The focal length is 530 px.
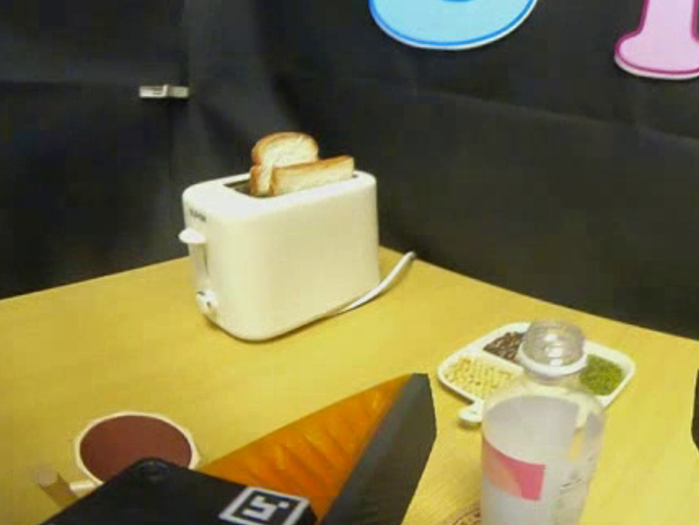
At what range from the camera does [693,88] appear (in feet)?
1.480

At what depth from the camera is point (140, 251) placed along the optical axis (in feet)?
3.977

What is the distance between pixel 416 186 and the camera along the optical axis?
770 millimetres

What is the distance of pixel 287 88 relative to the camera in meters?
0.928

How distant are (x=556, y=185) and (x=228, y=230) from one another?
39.0 cm

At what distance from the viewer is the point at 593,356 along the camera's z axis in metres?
0.499

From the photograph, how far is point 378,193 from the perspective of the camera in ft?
2.716

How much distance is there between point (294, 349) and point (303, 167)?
0.221 meters

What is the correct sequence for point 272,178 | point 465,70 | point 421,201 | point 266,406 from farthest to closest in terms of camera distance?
1. point 421,201
2. point 465,70
3. point 272,178
4. point 266,406

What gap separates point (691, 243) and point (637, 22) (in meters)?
0.306

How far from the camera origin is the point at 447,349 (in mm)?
552

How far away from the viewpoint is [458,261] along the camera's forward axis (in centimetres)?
75.9

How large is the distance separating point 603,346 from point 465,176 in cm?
32.3

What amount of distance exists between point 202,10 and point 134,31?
169 mm

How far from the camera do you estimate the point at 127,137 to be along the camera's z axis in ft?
3.629

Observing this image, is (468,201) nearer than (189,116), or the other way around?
(468,201)

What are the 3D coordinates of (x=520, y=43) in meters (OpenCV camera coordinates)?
(0.197, -0.309, 0.579)

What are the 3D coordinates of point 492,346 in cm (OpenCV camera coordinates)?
(14.1, 10.1, 53.3)

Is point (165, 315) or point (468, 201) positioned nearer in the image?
point (165, 315)

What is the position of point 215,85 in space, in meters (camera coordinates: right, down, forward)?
(-0.322, -0.412, 1.108)

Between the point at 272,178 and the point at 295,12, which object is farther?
the point at 295,12

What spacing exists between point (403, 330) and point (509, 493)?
0.369 meters

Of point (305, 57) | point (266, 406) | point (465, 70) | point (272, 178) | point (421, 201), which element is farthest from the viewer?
point (305, 57)
